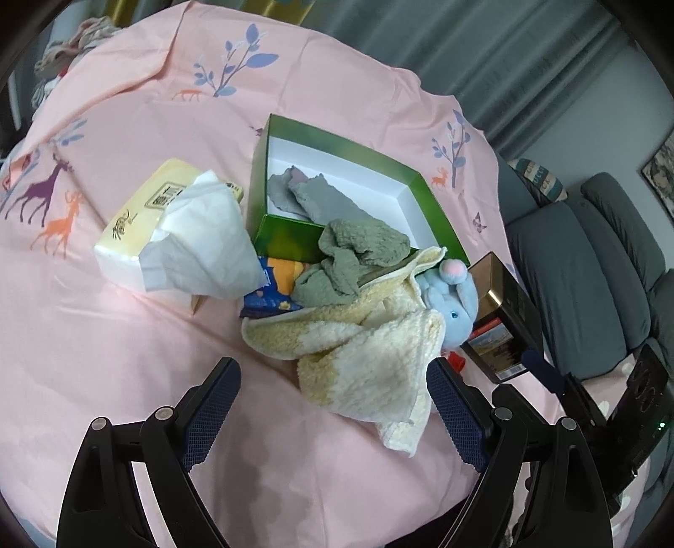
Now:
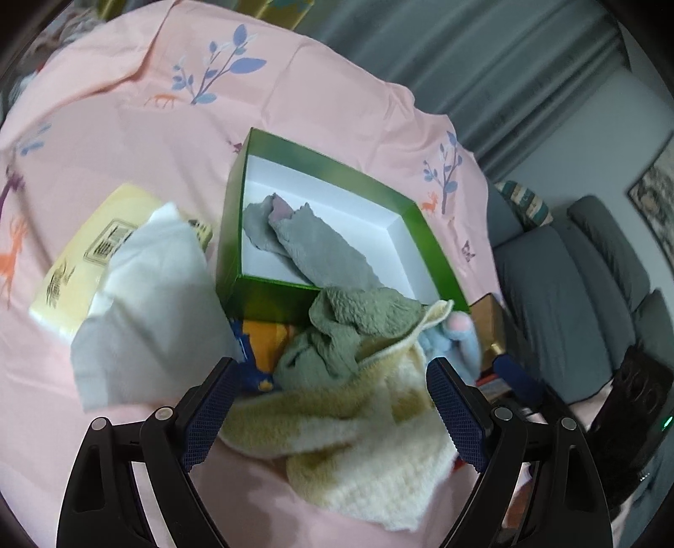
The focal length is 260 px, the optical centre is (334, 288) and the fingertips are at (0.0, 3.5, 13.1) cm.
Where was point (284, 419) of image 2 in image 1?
[296, 323]
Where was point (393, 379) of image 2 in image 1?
[390, 302]
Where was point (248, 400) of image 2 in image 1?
[269, 317]
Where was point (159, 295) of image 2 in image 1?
[204, 229]
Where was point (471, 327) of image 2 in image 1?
[468, 275]
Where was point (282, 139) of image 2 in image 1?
[298, 122]
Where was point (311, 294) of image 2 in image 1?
[321, 230]
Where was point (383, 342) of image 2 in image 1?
[381, 272]
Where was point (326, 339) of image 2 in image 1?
[331, 259]
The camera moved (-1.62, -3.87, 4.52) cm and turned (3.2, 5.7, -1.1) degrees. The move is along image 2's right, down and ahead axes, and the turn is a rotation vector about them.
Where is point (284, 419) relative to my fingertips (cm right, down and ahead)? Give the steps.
Same point in image 1: (296, 323)
Lens distortion: too large to triangulate
Depth by eye ≈ 12.9 cm
Right of the camera ≈ -2.8 cm
Down from the camera ≈ 7.3 cm
From the fingertips = (right, down, depth) - fingertips = (-2.8, 7.3, 12.9) - (0.0, 3.5, 13.1) = (-2.8, 3.8, -0.2) cm
Between the fingers? no
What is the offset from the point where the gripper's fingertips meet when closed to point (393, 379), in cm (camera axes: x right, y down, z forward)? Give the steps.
Same point in image 1: (390, 302)
Lens distortion: too large to triangulate
Depth by eye ≈ 17.2 cm
Right of the camera ≈ 4.2 cm
Down from the camera ≈ 6.4 cm
From the fingertips = (right, down, depth) - fingertips = (4.2, 6.4, 17.2) - (0.0, 3.5, 13.1) = (4.2, 2.9, 4.1) cm
Between the fingers? no
